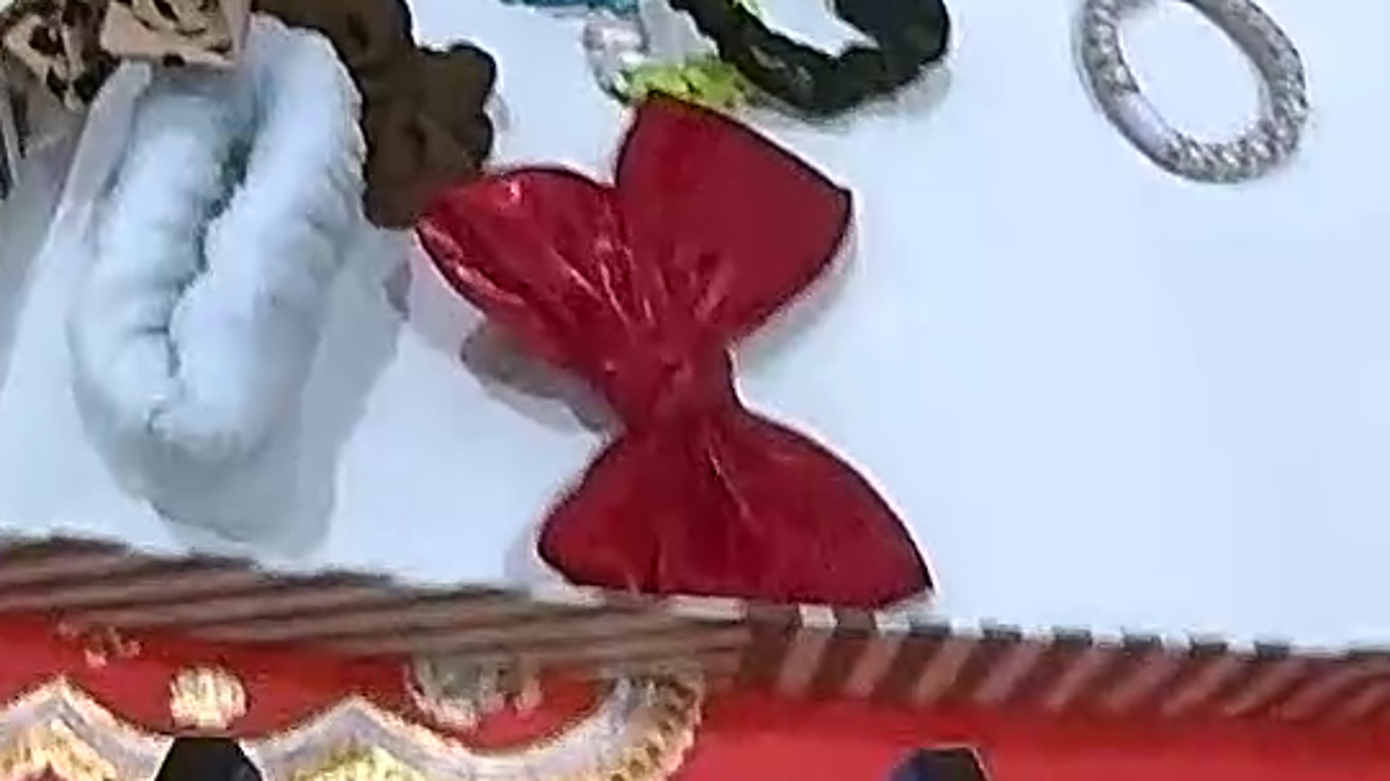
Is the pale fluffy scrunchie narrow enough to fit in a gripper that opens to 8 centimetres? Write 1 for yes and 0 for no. 1
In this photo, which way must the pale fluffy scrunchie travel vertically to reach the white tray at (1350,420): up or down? Down.
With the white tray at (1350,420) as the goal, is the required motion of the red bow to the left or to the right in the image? Right.
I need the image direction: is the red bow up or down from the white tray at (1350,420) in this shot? Up.
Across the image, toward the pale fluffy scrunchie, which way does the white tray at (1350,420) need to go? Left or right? Left.
